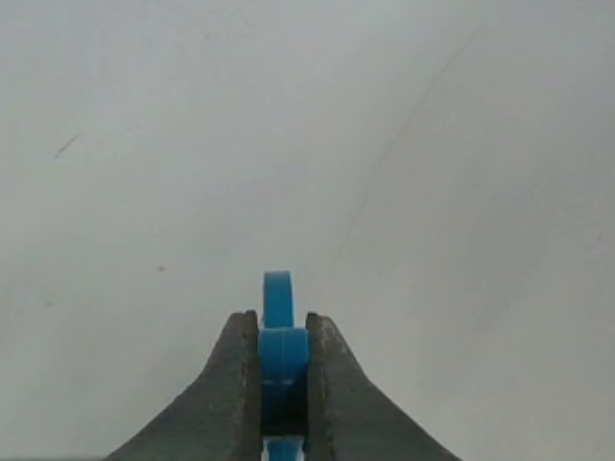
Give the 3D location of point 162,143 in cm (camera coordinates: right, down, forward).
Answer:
(-10.4, -6.3, 53.2)

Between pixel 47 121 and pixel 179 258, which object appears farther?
pixel 47 121

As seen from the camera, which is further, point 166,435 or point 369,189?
point 369,189

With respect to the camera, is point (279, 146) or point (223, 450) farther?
point (279, 146)

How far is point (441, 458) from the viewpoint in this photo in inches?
3.22

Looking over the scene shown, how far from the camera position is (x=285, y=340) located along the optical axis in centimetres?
12.6

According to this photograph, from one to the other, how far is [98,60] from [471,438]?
384 millimetres

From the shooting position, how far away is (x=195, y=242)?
1.601ft

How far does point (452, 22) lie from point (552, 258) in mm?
228

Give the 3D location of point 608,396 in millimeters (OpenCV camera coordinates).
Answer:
(177, 98, 447)

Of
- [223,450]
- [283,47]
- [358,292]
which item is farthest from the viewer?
[283,47]

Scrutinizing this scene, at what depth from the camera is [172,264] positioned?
0.48m

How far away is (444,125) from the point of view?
1.825 feet

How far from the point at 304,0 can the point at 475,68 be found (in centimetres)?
15.1

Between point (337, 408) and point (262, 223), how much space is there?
406mm

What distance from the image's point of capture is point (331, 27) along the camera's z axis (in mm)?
608

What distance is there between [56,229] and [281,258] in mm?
148

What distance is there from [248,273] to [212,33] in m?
0.22

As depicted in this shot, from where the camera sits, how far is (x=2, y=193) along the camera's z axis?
0.50m

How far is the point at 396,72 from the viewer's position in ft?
1.92

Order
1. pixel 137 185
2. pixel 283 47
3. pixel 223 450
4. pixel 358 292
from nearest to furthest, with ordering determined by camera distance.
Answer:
pixel 223 450, pixel 358 292, pixel 137 185, pixel 283 47

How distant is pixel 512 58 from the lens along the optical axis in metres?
0.60

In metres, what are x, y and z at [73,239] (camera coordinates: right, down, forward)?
(-0.153, 0.005, 0.485)
